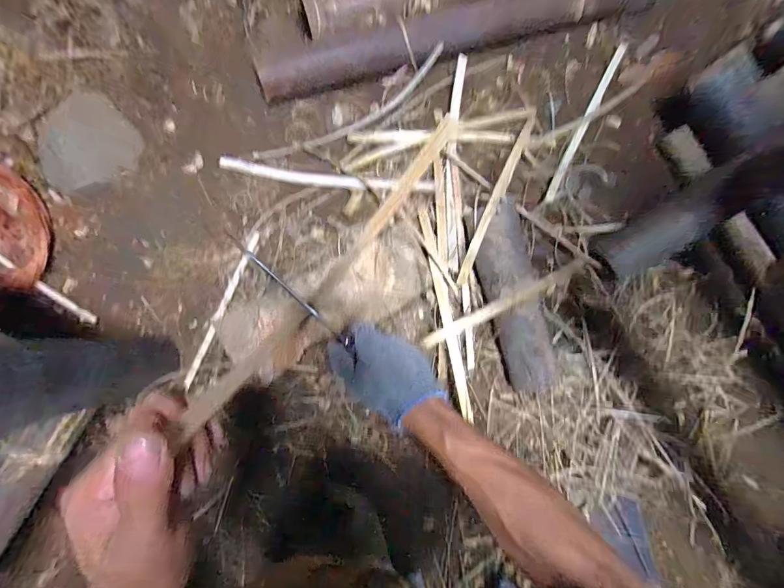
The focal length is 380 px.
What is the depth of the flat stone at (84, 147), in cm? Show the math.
Edges: (37, 141), (143, 141)
Real size ≈ 15.1 cm
Size in pixels = 143 − 37 = 106 px
Depth = focal length × real size ÷ size in pixels = 380 × 15.1 ÷ 106 = 54.1 cm
